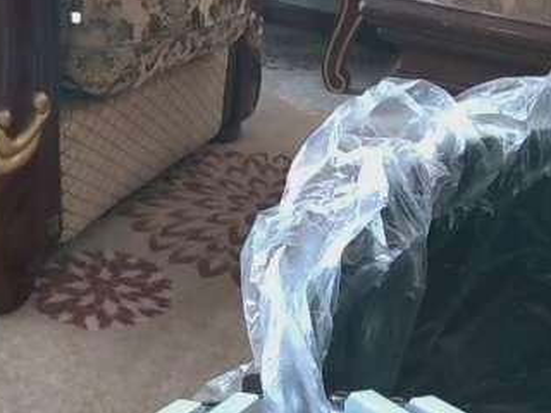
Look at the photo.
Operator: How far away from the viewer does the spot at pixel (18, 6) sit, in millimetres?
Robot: Approx. 787 mm.
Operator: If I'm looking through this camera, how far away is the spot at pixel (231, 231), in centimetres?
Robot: Approx. 125.9 cm.
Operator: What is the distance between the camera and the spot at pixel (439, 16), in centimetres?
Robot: Approx. 67.5 cm.
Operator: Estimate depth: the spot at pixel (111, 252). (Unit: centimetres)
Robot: Approx. 114.0 cm.
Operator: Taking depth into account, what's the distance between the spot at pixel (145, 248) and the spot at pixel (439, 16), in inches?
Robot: Approx. 26.5 in.
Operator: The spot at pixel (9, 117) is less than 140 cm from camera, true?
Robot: Yes.
